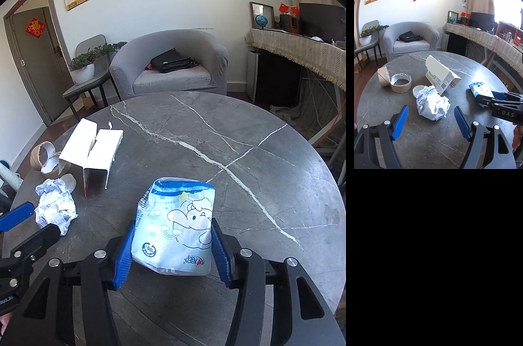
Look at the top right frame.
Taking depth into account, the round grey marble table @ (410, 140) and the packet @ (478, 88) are 0.181 m apart.
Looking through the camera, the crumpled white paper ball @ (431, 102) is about 0.117 m away.
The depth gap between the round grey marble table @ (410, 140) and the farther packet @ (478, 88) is 0.085 m.
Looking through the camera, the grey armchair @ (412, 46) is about 0.852 m away.
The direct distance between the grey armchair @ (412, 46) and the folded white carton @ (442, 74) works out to 0.898 m.
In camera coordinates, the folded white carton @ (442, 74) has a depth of 0.139 m.
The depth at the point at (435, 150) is 0.090 m.
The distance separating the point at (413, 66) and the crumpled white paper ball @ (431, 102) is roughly 0.161 m.
